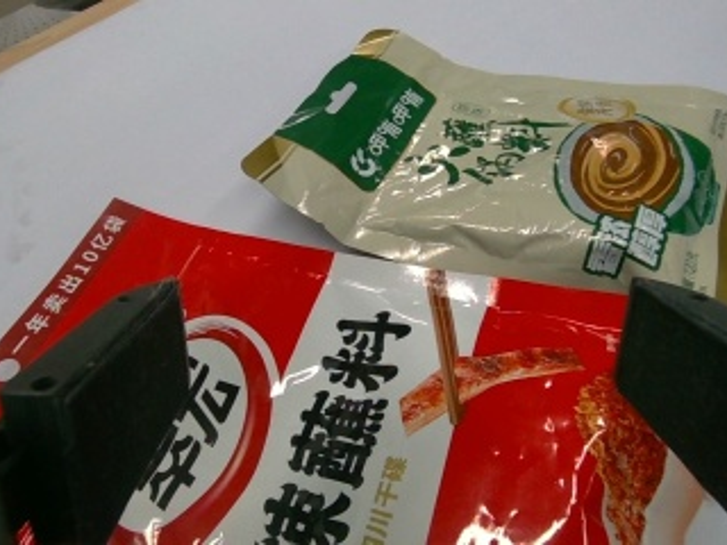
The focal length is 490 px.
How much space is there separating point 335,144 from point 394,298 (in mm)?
76

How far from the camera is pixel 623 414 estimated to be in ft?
0.415

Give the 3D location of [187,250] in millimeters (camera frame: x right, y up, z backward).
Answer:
(-70, 9, -194)

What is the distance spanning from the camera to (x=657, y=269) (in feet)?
0.500

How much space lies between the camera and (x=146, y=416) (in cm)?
7.7

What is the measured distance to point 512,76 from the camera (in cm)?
24.2

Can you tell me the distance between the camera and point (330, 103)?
0.216 m

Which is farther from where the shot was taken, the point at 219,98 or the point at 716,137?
the point at 219,98

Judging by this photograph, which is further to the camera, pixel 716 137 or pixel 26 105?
pixel 26 105

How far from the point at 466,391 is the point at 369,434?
0.030 metres

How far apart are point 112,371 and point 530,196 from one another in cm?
14.9

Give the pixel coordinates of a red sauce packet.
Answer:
(366, 398)

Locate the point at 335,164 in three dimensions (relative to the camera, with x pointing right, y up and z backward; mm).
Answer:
(-12, 44, -200)

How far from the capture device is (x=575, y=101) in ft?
0.707

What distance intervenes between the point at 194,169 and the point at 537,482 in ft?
0.650

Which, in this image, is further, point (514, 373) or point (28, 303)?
point (28, 303)

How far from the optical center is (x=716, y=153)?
0.186 meters

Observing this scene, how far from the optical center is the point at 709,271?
156 mm
